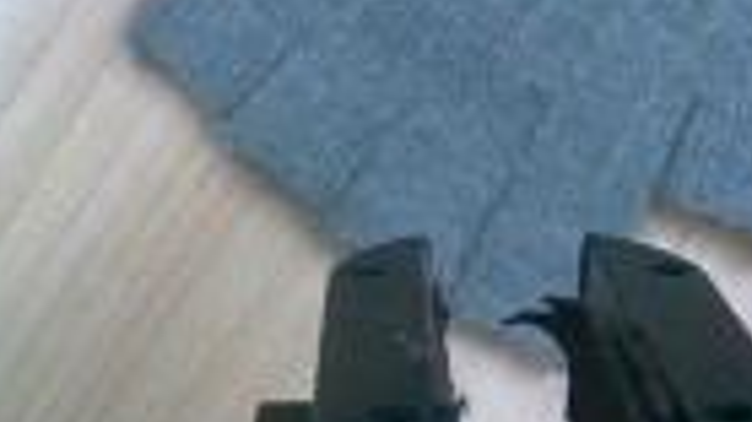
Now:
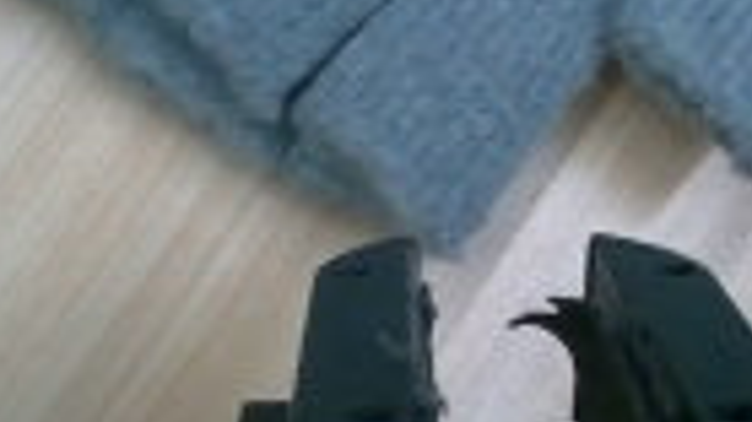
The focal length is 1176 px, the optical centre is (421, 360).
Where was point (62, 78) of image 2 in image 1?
[287, 246]
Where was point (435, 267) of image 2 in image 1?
[551, 381]
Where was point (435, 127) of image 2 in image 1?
[552, 279]
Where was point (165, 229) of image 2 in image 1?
hidden
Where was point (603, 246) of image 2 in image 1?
on the gripper
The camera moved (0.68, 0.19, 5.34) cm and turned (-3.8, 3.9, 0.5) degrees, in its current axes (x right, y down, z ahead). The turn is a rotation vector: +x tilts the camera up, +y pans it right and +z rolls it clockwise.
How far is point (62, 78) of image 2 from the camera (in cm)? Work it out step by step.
Match in image 1: (287, 246)
Lens distortion: small
Without the rotation = (287, 246) rotated by (3.8, -3.9, -0.5) degrees = (202, 167)
Parallax in x = 202 − 62 = 140 px
Pixels from centre = 202 − 421 = -219 px
Depth = (focal length × move right − pixels from centre × move ahead) ÷ parallax = (1176 × 0.68 − (-219) × 5.34) ÷ 140 = (799.68 − (-1169.46)) ÷ 140 = 1969.14 ÷ 140 = 14.1 cm
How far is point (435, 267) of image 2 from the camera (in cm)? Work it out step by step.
Match in image 1: (551, 381)
Lens distortion: small
Without the rotation = (551, 381) rotated by (3.8, -3.9, -0.5) degrees = (470, 302)
Parallax in x = 470 − 435 = 35 px
Pixels from centre = 470 − 421 = 49 px
Depth = (focal length × move right − pixels from centre × move ahead) ÷ parallax = (1176 × 0.68 − 49 × 5.34) ÷ 35 = (799.68 − 261.66) ÷ 35 = 538.02 ÷ 35 = 15.4 cm
